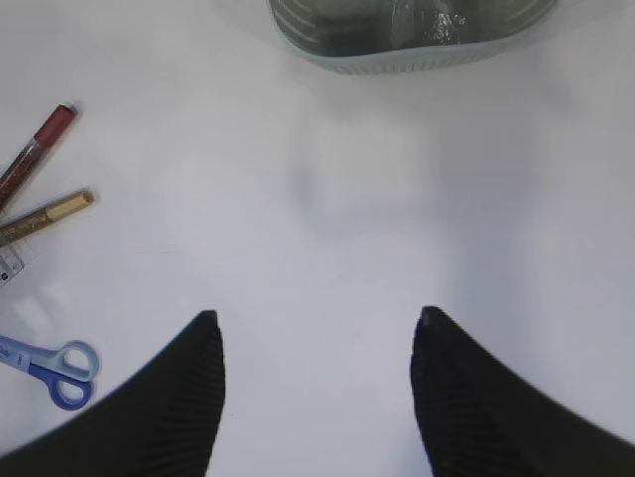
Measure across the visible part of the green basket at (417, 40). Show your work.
Real span ≈ 12.1 cm
Opposite edges: (284, 37), (519, 37)
Span in the image = 519 - 284 = 235 px
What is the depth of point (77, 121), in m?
0.372
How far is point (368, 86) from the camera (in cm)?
33.5
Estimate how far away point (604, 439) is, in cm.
6.8
